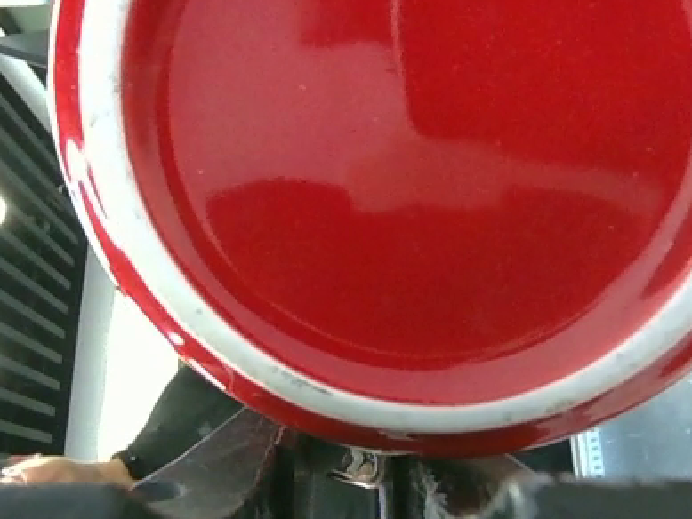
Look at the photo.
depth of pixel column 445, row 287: 8.6cm.
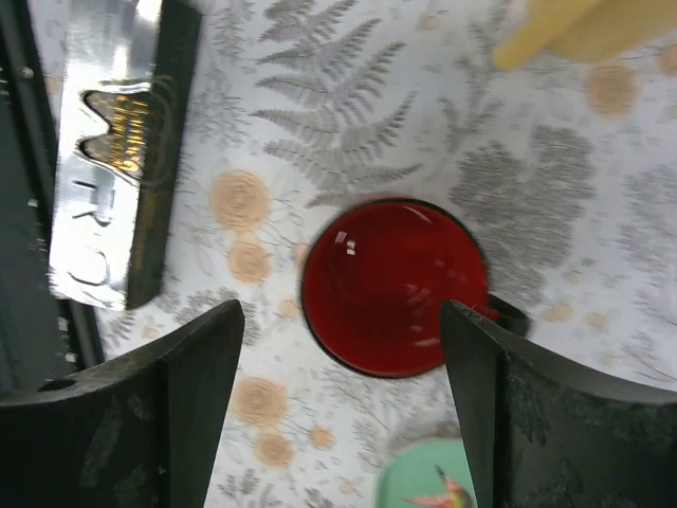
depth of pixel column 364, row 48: 24.8cm.
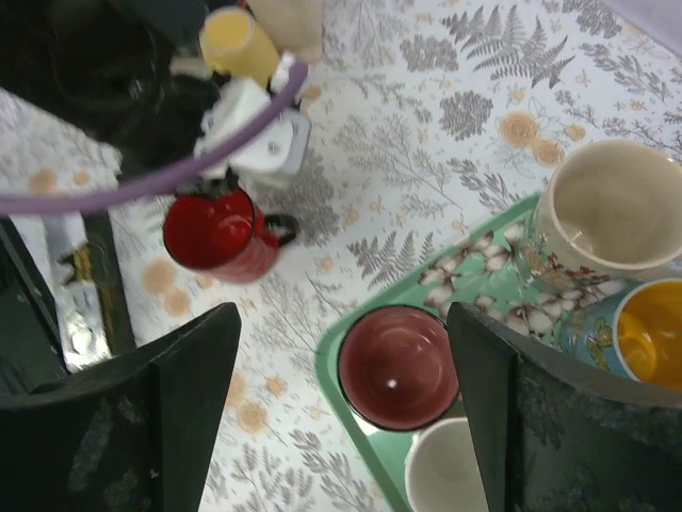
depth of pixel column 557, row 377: 8.0cm.
